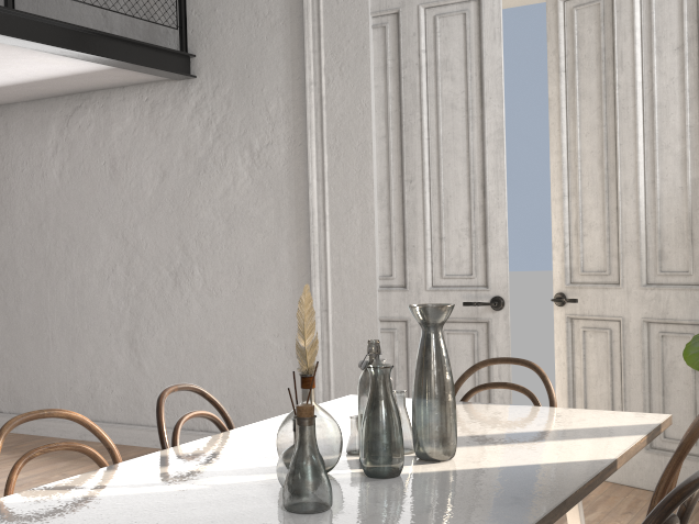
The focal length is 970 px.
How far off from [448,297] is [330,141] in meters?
1.18

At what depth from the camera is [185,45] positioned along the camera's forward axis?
6.23 meters

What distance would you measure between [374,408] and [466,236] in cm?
334

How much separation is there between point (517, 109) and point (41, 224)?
135ft

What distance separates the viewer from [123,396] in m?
6.66

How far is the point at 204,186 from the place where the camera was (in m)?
6.28

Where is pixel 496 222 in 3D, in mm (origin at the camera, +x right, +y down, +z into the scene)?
(796, -215, 5375)

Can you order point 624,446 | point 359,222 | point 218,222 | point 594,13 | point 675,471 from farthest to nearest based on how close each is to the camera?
1. point 218,222
2. point 359,222
3. point 594,13
4. point 624,446
5. point 675,471

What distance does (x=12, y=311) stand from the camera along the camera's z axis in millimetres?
7167

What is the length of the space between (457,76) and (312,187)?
3.54ft

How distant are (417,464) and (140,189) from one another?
180 inches

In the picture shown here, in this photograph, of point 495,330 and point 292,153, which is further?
point 292,153

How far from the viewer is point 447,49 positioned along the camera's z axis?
18.1 feet

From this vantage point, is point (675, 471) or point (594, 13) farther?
point (594, 13)

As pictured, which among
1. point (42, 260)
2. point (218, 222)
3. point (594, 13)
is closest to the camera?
point (594, 13)

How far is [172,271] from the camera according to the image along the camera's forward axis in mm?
6431

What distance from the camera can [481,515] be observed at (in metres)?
1.91

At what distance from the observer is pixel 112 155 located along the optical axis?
6657 millimetres

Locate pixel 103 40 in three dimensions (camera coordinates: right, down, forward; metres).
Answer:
(-1.43, -1.29, 5.59)

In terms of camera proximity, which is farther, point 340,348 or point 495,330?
point 340,348

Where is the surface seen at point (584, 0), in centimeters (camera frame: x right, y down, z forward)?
(128, -143, 544)

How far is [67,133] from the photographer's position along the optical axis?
6854 millimetres

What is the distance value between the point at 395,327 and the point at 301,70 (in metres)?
1.66
